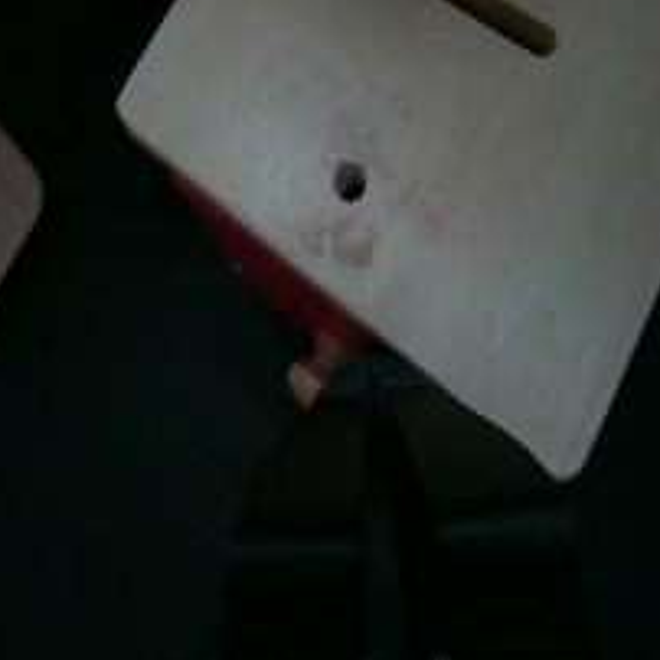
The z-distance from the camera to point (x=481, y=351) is 4.4 in.
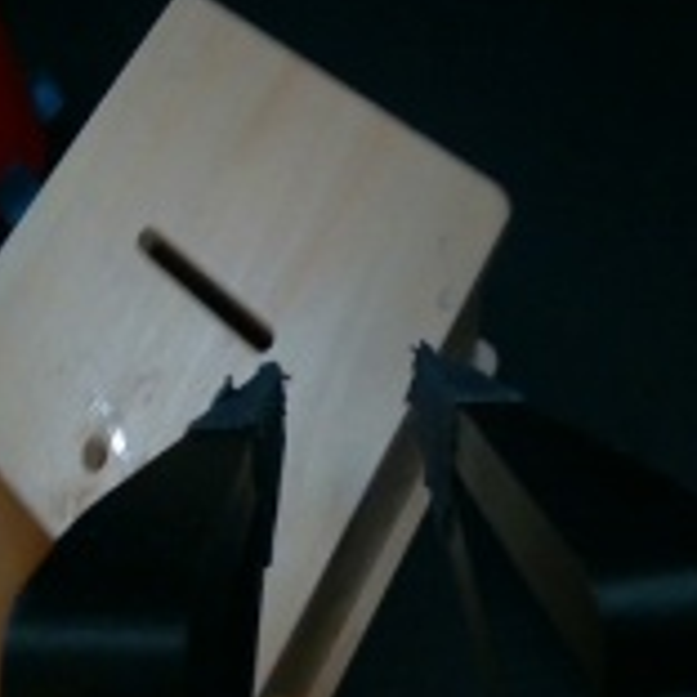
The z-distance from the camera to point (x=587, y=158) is 13.1 in.
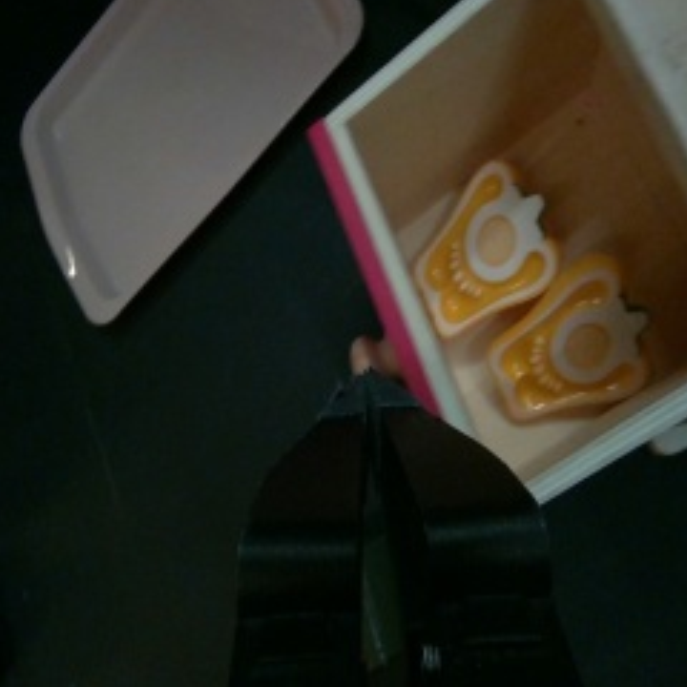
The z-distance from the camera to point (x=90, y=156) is 11.9 in.
